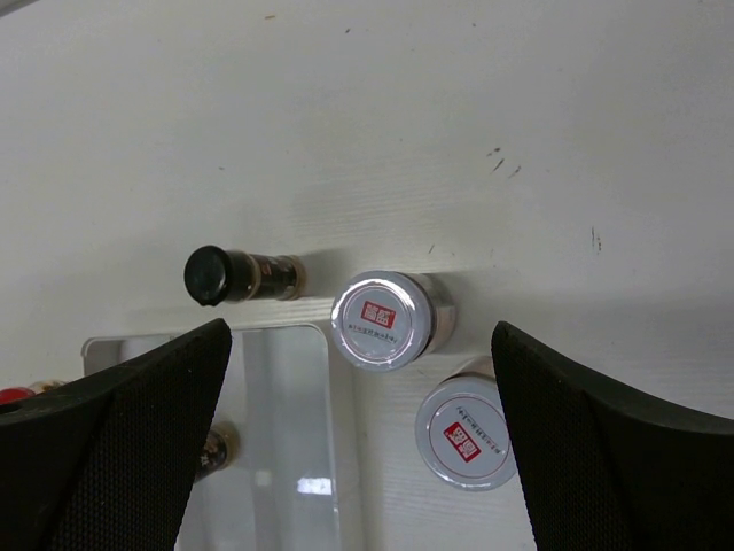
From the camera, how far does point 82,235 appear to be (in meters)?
0.495

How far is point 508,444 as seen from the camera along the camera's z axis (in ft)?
0.785

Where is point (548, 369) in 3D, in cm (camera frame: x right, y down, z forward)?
(3.8, 2.1, 9.9)

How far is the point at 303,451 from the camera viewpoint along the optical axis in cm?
38.4

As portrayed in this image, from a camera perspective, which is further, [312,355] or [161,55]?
[161,55]

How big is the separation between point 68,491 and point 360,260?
30.9 centimetres

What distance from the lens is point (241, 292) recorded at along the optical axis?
314 millimetres

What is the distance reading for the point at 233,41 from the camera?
0.431 metres

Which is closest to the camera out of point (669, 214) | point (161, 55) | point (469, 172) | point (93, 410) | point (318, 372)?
point (93, 410)

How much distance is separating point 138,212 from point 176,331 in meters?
0.132

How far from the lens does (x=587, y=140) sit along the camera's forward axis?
317 millimetres

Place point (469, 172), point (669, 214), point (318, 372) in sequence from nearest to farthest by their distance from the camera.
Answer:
point (669, 214), point (469, 172), point (318, 372)

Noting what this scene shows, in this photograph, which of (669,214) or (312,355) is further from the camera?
(312,355)

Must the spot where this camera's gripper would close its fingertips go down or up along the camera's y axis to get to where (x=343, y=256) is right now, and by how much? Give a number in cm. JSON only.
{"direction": "up", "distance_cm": 3.2}

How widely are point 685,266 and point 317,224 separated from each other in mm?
276

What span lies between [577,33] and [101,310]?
516 mm

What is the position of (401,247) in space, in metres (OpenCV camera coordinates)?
(0.020, -0.020, 0.363)

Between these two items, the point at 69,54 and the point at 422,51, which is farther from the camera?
the point at 69,54

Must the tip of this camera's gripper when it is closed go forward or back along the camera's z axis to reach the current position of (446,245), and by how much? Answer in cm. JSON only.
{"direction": "forward", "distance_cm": 20.2}

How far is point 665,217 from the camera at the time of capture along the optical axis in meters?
0.298

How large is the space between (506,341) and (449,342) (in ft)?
0.722

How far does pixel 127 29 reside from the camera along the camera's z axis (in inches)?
18.98

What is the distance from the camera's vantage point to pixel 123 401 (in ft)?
0.288

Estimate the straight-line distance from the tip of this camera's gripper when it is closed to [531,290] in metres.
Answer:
0.214

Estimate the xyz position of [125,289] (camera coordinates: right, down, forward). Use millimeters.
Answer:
(-264, 18, 469)

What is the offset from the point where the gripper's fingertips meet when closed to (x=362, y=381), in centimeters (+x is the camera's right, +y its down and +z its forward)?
(-0.6, 7.1, 22.2)

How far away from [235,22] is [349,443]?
15.82 inches
